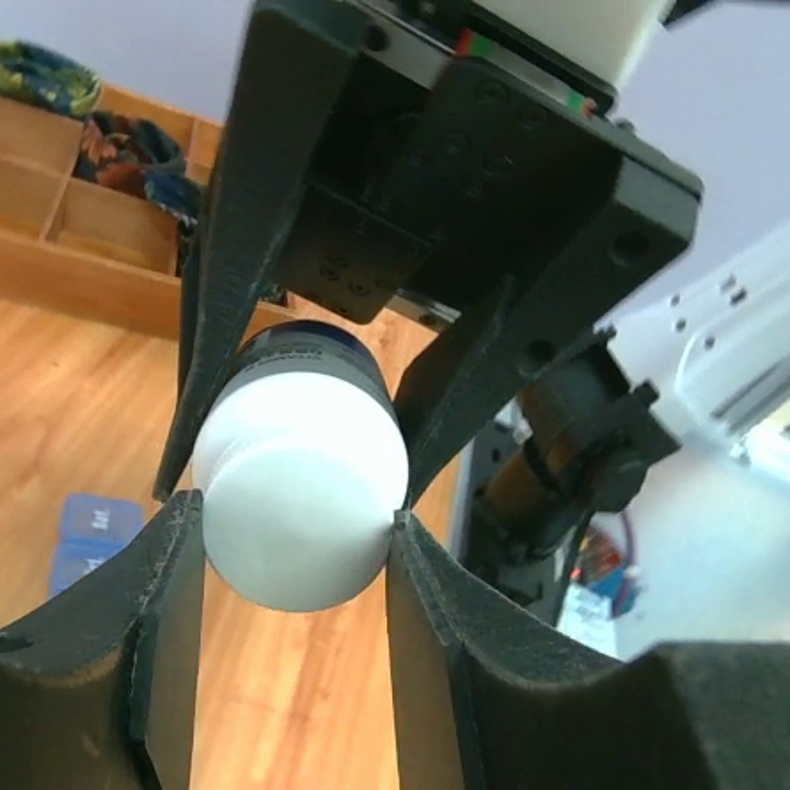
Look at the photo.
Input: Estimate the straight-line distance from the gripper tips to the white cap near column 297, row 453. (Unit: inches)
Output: 0.9
